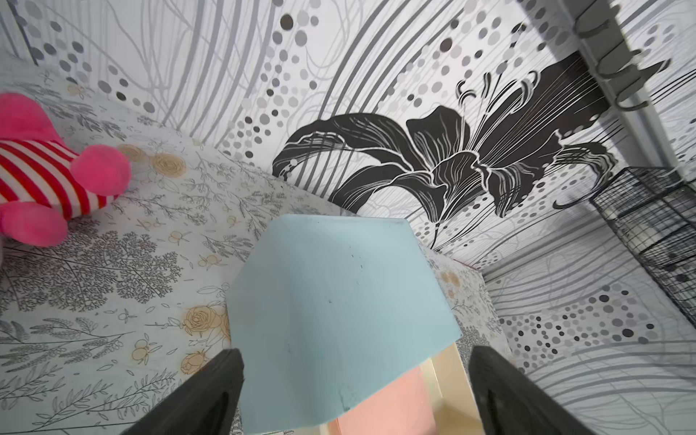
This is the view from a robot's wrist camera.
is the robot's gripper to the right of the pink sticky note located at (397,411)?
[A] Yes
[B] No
B
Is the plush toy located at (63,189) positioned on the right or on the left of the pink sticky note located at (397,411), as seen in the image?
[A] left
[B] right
A
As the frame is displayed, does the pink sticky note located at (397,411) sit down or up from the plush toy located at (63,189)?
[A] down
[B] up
A
